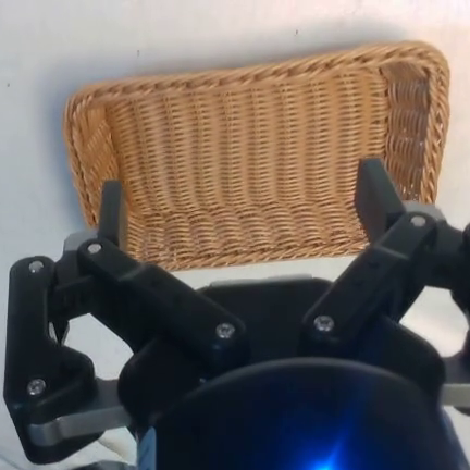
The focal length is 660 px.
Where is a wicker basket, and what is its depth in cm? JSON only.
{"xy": [259, 153], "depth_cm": 59.3}
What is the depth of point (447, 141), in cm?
59.1
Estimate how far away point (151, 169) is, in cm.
60.5
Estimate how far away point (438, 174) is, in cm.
55.5
